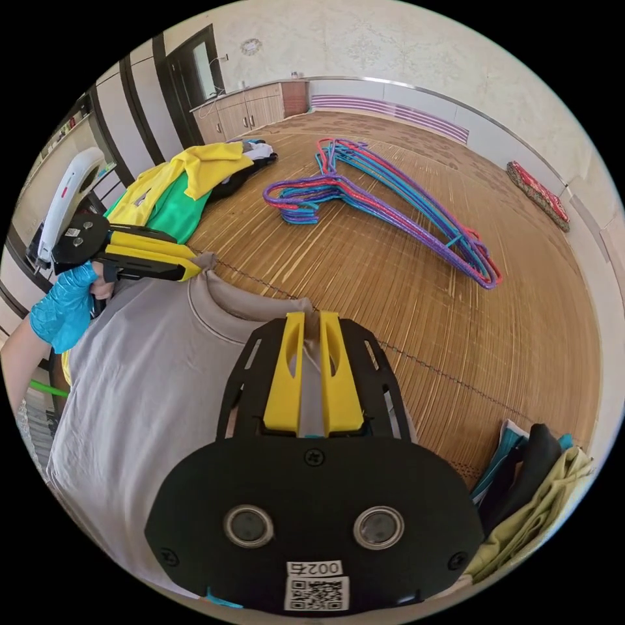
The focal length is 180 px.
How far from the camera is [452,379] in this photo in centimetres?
18.2

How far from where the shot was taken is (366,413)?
2.45 inches

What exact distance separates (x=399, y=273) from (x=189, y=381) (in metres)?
0.310

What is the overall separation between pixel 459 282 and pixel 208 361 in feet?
1.248

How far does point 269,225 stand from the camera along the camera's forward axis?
288mm

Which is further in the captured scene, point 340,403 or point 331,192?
point 331,192

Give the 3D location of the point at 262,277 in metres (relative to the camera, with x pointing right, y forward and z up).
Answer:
(-0.071, 0.242, 0.054)

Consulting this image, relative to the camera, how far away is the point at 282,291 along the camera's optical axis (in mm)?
231

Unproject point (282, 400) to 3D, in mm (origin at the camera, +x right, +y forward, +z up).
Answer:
(-13, 66, -33)

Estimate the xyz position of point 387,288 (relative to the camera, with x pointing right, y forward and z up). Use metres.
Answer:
(0.100, 0.233, 0.039)

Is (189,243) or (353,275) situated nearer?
(353,275)

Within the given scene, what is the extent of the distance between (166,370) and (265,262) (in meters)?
0.199

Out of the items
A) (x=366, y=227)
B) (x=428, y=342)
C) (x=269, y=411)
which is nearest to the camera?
(x=269, y=411)

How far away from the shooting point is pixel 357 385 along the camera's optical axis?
0.073 m

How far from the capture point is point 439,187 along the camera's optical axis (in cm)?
37.3

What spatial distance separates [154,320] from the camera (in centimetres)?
19.9

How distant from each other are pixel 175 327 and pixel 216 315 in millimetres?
66

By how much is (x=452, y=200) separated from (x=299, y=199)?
0.440 m

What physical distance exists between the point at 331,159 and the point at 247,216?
204 mm

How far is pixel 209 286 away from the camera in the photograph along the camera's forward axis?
0.220 m

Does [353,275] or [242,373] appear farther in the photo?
[353,275]

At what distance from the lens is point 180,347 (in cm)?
18.9

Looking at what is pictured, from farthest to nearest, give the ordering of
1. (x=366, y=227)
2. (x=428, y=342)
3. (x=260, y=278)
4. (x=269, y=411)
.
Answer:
(x=366, y=227), (x=260, y=278), (x=428, y=342), (x=269, y=411)
